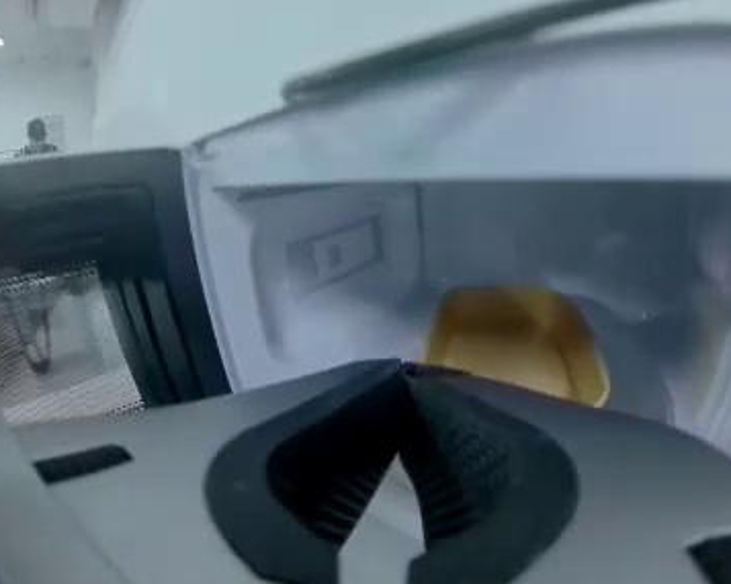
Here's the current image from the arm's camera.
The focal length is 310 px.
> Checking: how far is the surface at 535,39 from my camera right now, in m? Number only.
0.051
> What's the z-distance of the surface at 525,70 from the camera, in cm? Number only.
5.6
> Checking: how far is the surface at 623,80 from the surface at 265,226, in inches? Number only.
8.6
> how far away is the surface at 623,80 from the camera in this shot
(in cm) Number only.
4.4
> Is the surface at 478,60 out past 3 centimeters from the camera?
yes
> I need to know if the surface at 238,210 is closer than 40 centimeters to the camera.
yes
